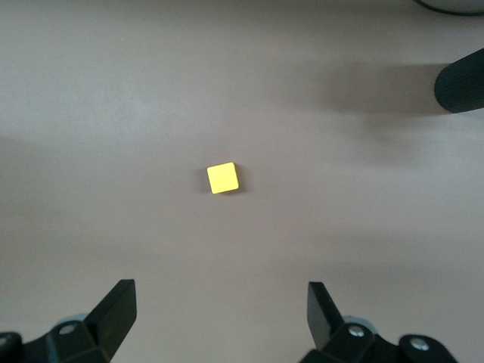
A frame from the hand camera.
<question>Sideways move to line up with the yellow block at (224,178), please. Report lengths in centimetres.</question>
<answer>Roughly 2.2 cm to the left for the yellow block at (224,178).</answer>
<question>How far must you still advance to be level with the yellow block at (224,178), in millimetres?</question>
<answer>The yellow block at (224,178) is 381 mm ahead.</answer>
